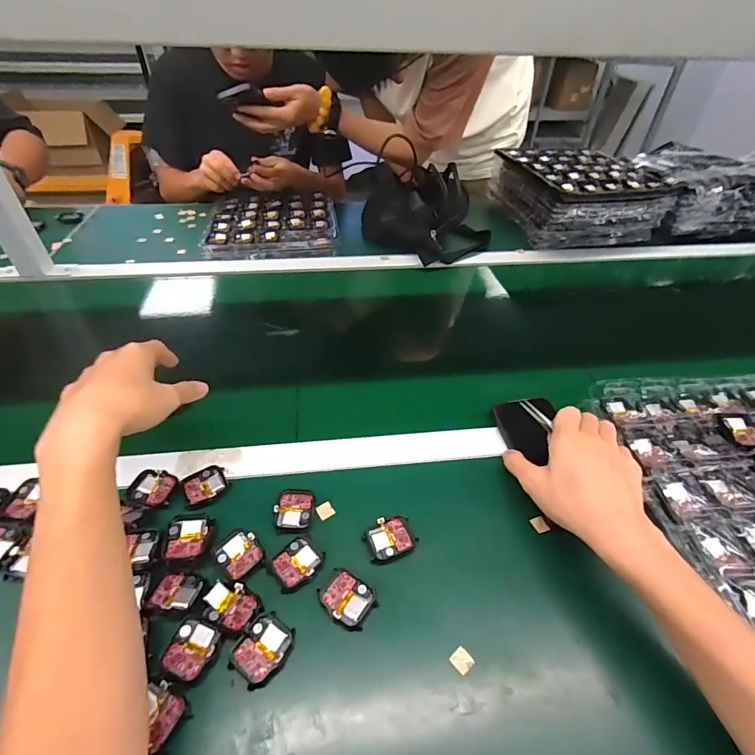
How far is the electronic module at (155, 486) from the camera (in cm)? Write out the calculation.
Endpoints: (127, 489), (174, 488)
Physical size ≈ 4.9 cm
Size in the image = √((174 − 127)² + (489 − 488)²) = 47 px
Focal length ≈ 420 px
Depth = focal length × physical size ÷ size in the image = 420 × 4.9 ÷ 47 = 43.8 cm
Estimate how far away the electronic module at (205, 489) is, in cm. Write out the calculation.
Endpoints: (184, 496), (226, 478)
Physical size ≈ 4.8 cm
Size in the image = √((226 − 184)² + (496 − 478)²) = 46 px
Depth = focal length × physical size ÷ size in the image = 420 × 4.8 ÷ 46 = 43.8 cm
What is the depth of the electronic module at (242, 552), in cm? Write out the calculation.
Endpoints: (221, 570), (258, 540)
Physical size ≈ 4.4 cm
Size in the image = √((258 − 221)² + (570 − 540)²) = 48 px
Depth = focal length × physical size ÷ size in the image = 420 × 4.4 ÷ 48 = 38.5 cm
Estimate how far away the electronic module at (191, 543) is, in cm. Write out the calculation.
Endpoints: (164, 538), (213, 538)
Physical size ≈ 4.6 cm
Size in the image = 213 − 164 = 49 px
Depth = focal length × physical size ÷ size in the image = 420 × 4.6 ÷ 49 = 39.4 cm
